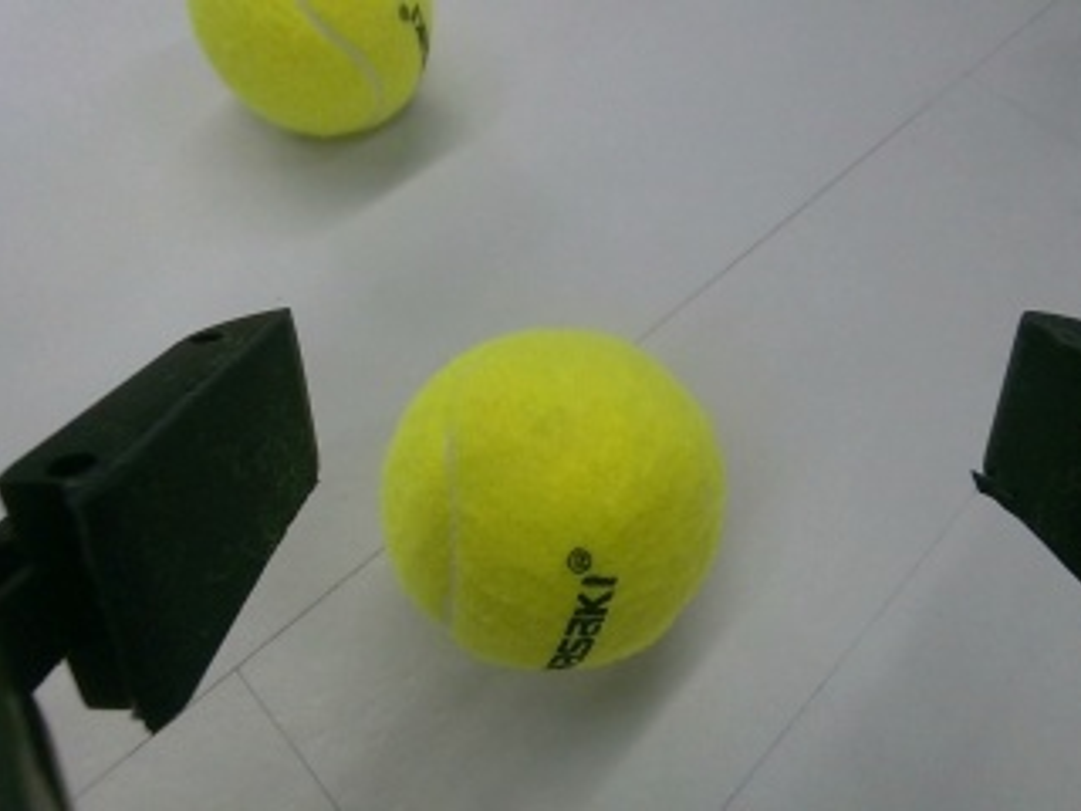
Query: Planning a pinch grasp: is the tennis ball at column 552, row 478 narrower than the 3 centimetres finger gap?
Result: No.
